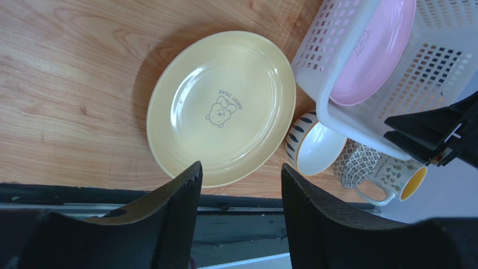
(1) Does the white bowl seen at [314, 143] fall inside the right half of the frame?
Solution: yes
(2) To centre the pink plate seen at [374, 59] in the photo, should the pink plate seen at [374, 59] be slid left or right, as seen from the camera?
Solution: left
